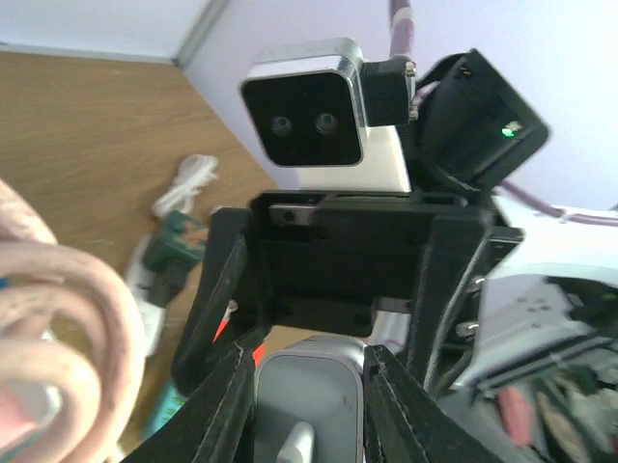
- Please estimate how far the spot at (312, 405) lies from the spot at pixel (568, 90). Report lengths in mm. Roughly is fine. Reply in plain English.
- A string stretched from the spot at (312, 405) to the spot at pixel (568, 90) would measure 730 millimetres.
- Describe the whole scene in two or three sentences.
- Black gripper jaws reach in at the bottom of the photo, close to a dark object with a silvery rim. Another robot arm with black jaws and a boxy camera-like device faces it from the right, above a brown wooden-looking surface. A thick looped object is at the left, and the background is blurred.
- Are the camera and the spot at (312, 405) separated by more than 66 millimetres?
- yes
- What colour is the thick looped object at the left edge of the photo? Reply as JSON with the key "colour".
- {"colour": "pink"}
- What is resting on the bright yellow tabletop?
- The tabletop is brown, not yellow; several blurry items lie on it.
